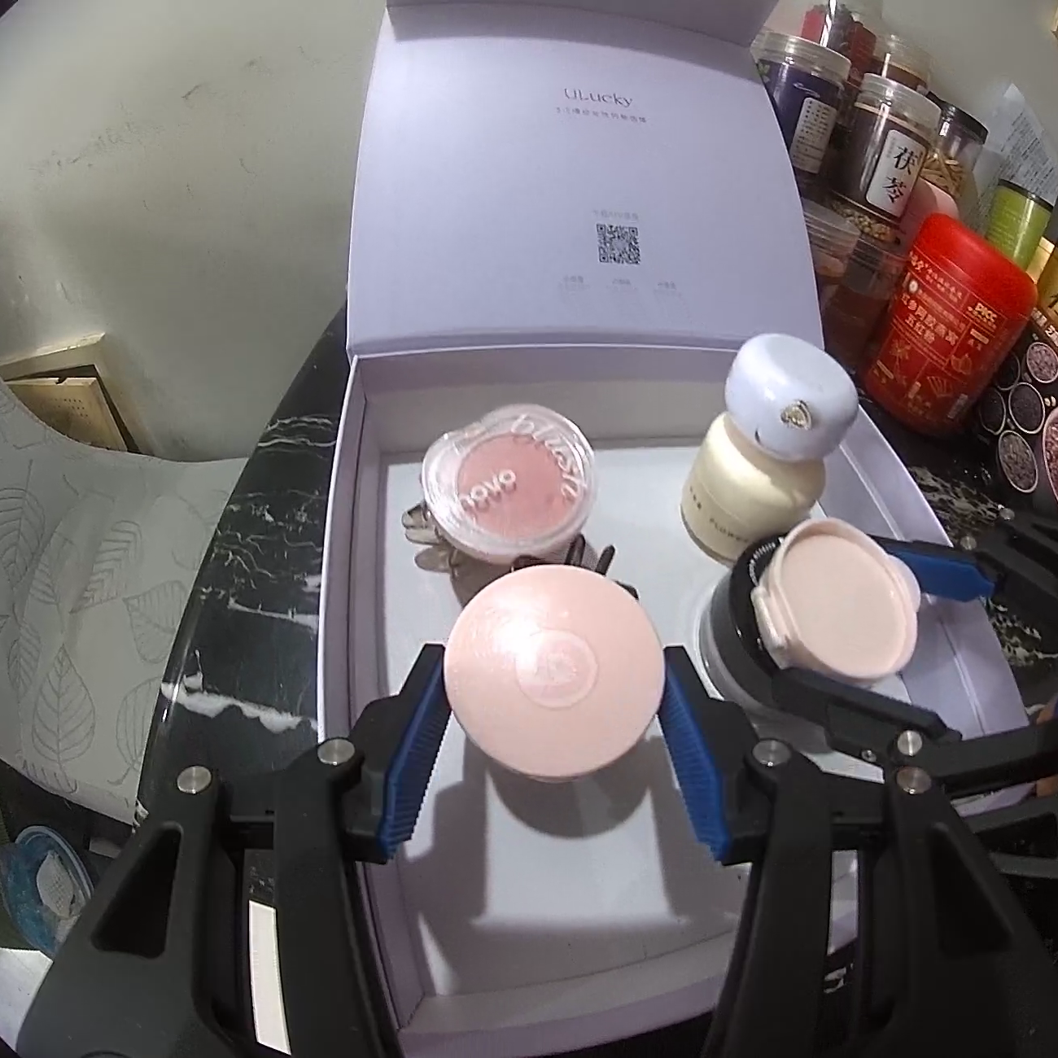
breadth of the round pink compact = 4.9cm
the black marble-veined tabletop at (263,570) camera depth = 18.2cm
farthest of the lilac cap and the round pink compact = The lilac cap
